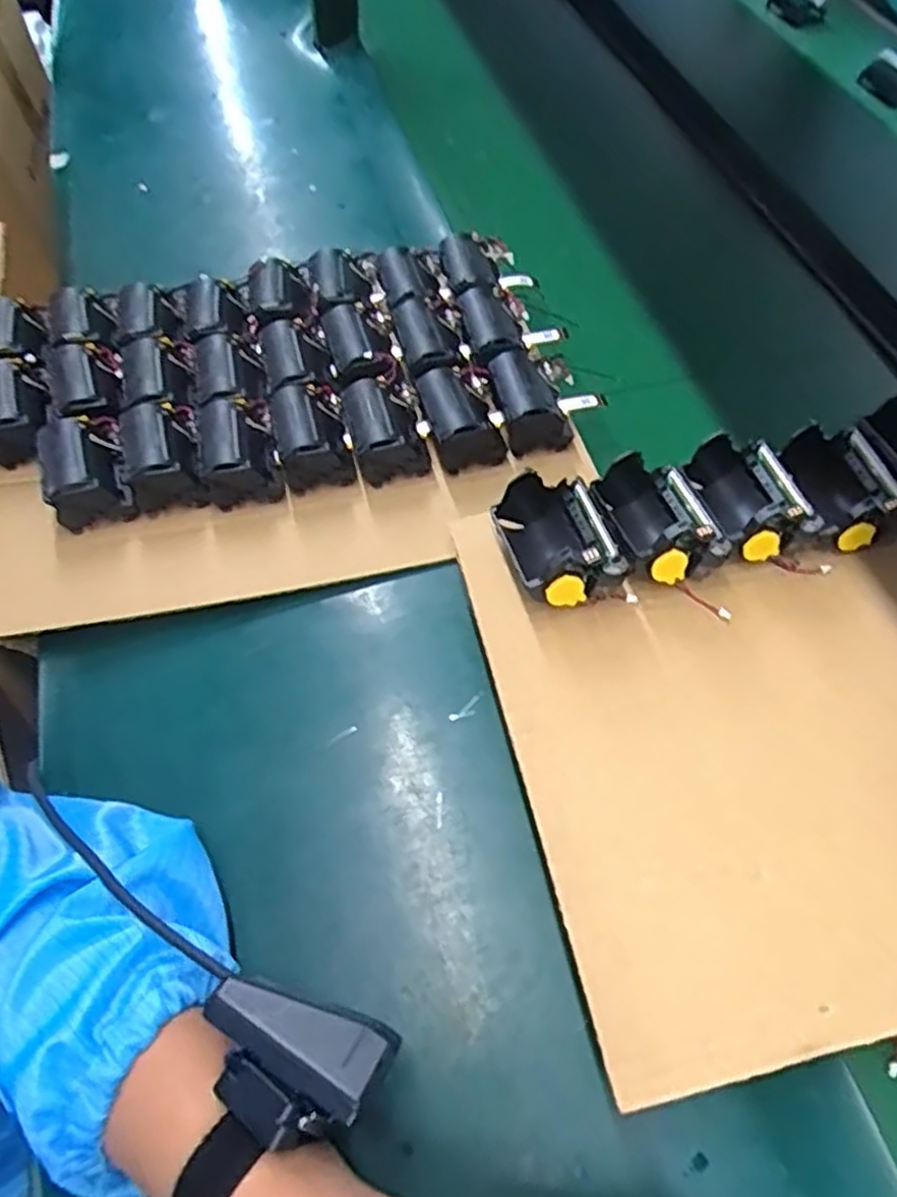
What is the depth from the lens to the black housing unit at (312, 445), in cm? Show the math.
Edge pixels: (297, 384), (321, 486)
Actual size across the view ~ 7.3 cm
Apparent size = sqrt((321 - 297)**2 + (486 - 384)**2) = 105 px
Focal length ~ 750 px
Distance = focal length * actual size / apparent size = 750 * 7.3 / 105 = 52.1 cm
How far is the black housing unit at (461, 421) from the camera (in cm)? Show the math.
Edge pixels: (440, 367), (476, 467)
Actual size across the view ~ 7.4 cm
Apparent size = sqrt((476 - 440)**2 + (467 - 367)**2) = 106 px
Distance = focal length * actual size / apparent size = 750 * 7.4 / 106 = 52.4 cm
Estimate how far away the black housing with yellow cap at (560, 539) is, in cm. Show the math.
Edge pixels: (519, 474), (588, 601)
Actual size across the view ~ 7.8 cm
Apparent size = sqrt((588 - 519)**2 + (601 - 474)**2) = 145 px
Distance = focal length * actual size / apparent size = 750 * 7.8 / 145 = 40.3 cm
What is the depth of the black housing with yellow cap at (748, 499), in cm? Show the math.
Edge pixels: (705, 442), (783, 553)
Actual size across the view ~ 7.6 cm
Apparent size = sqrt((783 - 705)**2 + (553 - 442)**2) = 136 px
Distance = focal length * actual size / apparent size = 750 * 7.6 / 136 = 41.9 cm
